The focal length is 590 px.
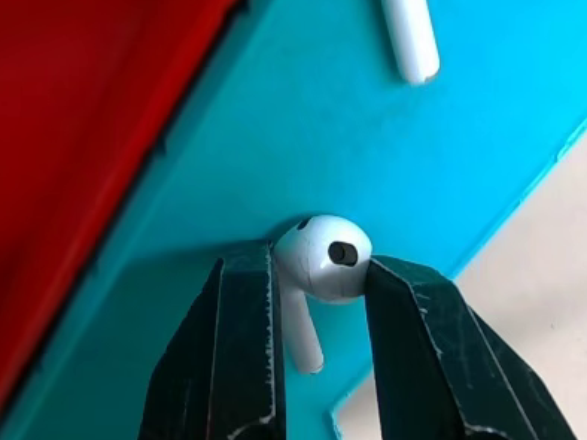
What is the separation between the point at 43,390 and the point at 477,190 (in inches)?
3.37

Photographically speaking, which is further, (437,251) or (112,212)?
(437,251)

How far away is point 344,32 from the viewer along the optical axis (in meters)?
0.088

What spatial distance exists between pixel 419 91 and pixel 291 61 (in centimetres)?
2.4

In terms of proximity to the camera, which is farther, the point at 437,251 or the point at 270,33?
the point at 437,251

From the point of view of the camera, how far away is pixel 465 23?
96 mm

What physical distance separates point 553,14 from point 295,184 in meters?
0.053

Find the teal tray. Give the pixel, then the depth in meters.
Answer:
(523, 99), 0.108 meters

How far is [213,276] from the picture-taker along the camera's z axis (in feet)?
0.257

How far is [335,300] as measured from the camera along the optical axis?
0.312 feet

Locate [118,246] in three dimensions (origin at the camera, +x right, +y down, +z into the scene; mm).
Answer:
(-27, 4, 90)

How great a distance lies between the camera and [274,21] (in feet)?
0.272

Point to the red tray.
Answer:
[76,26]

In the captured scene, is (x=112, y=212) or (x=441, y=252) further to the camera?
(x=441, y=252)

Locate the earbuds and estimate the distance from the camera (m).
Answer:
(324, 257), 0.096 m

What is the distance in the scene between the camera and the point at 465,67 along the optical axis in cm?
10.0

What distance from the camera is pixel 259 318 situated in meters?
0.072

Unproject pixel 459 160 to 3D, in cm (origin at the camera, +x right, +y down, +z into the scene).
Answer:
(3.1, -1.1, 11.0)

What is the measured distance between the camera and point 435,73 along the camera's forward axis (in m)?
0.097

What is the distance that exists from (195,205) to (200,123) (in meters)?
0.014
